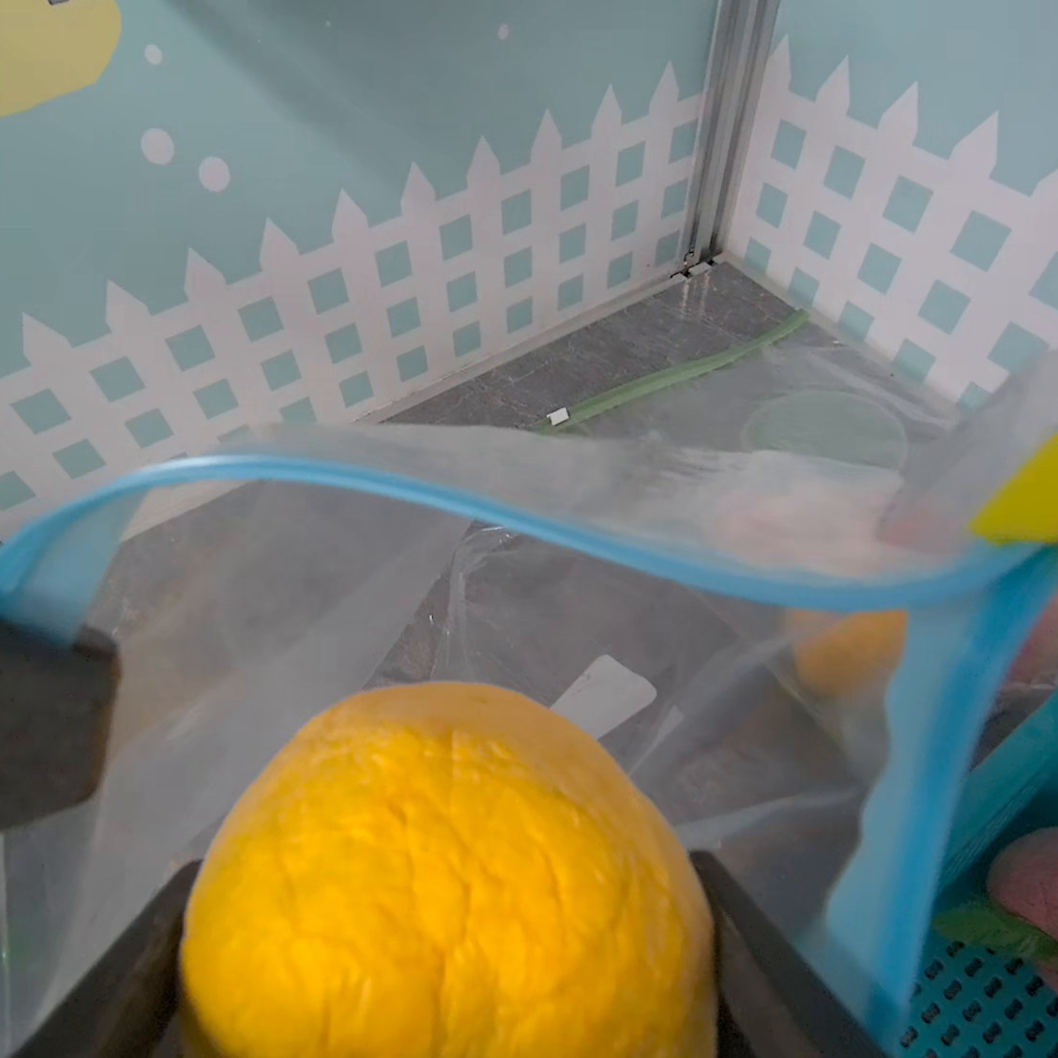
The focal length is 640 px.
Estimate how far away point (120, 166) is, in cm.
41.0
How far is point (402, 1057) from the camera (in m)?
0.072
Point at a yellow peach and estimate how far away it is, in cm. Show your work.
Location: (447, 889)
Edges: (186, 911), (711, 911)
Span in the image = 711 - 186 = 525 px
Physical span ≈ 6.7 cm
Depth = focal length * physical span / span in the image = 640 * 6.7 / 525 = 8.2 cm
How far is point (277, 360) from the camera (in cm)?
55.4
